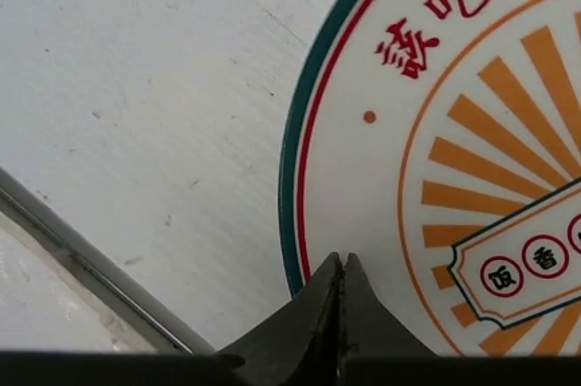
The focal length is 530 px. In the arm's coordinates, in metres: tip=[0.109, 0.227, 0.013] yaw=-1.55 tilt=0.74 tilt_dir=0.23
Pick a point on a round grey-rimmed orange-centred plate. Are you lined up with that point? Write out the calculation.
Round grey-rimmed orange-centred plate: at (541, 127)
Going straight down, the gripper lands at: (342, 267)
Error right in the picture ≈ 0.052 m
Error up in the picture ≈ 0.040 m
Picture right, in the arm's axes = (cos(yaw), sin(yaw)) = (cos(-1.55), sin(-1.55)) = (0.021, -1.000)
Picture up, in the arm's axes = (-sin(yaw), cos(yaw)) = (1.000, 0.021)
Move = error right × picture right + error up × picture up = 0.052 × (0.021, -1.000) + 0.040 × (1.000, 0.021) = (0.041, -0.051) m
New position = tip + move = (0.109, 0.227) + (0.041, -0.051) = (0.150, 0.176) m
Length of the move = √(0.041² + (-0.051)²) = 0.065 m
Lined up (within 0.02 m)? 0.065 ≥ 0.02, so no
